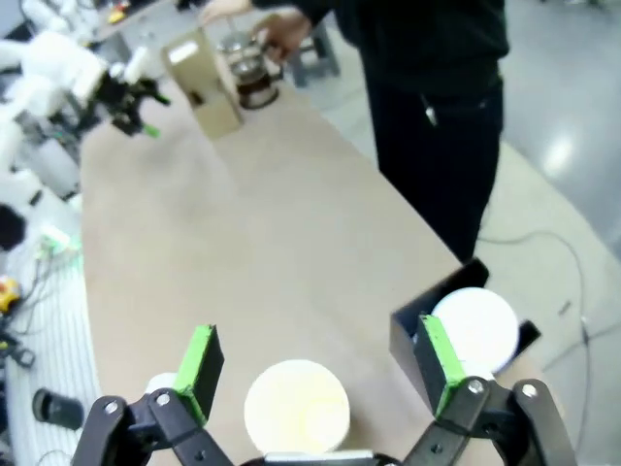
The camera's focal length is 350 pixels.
The black box at column 404, row 336 and the cup at column 297, row 408: distance? Reply in plain English.
Answer: About 13.1cm, straight-line.
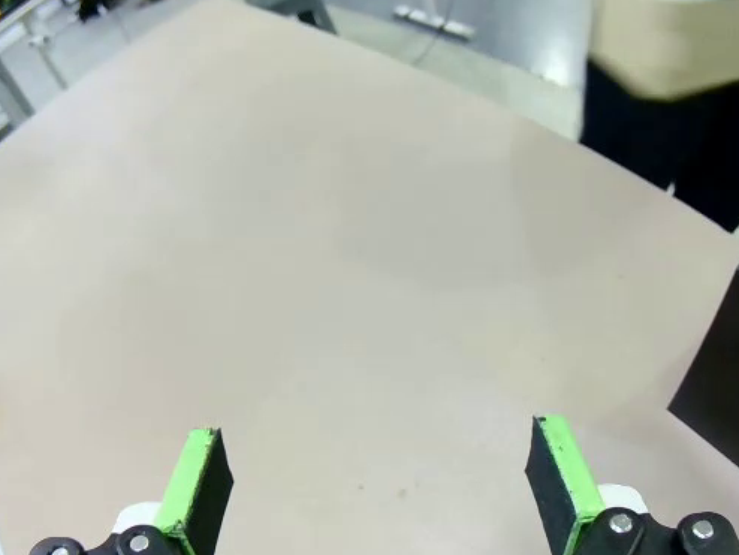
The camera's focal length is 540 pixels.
The spot at pixel column 132, row 473 and the spot at pixel column 611, row 187: distance? Reply in plain English.
Answer: About 43.5cm, straight-line.
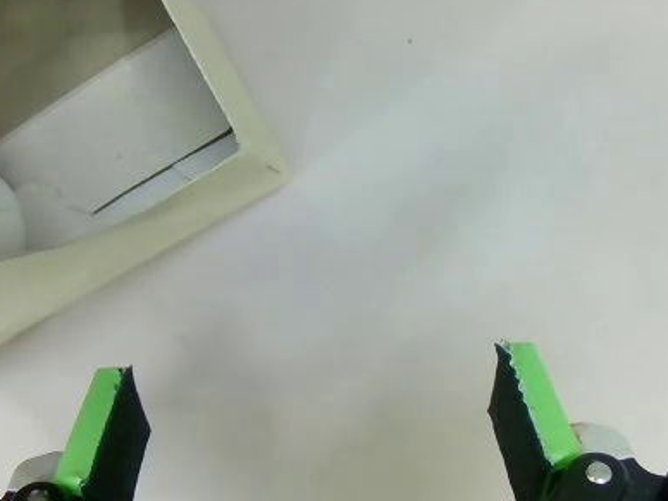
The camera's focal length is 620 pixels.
The spot at pixel column 124, row 171 and the carrier at column 81, row 111: distance? Reply in plain English.
Answer: About 3.5cm, straight-line.
